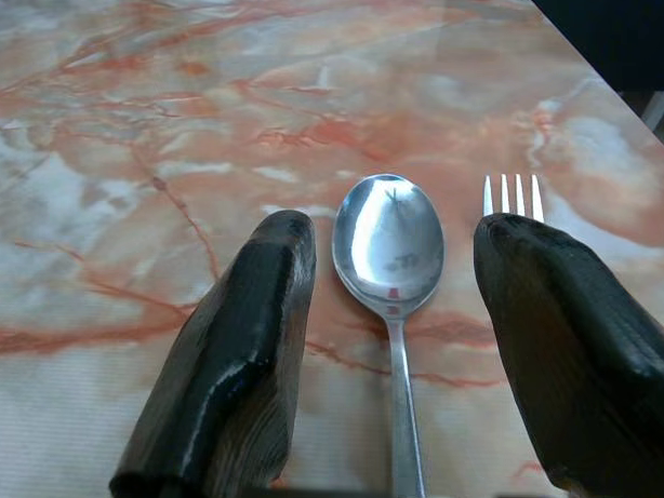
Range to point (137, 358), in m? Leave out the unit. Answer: 0.141
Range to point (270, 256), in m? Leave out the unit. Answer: 0.072
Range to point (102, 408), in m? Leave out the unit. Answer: 0.129
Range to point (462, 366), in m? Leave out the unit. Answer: 0.135
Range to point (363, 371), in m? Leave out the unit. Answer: 0.135
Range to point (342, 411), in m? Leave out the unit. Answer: 0.126
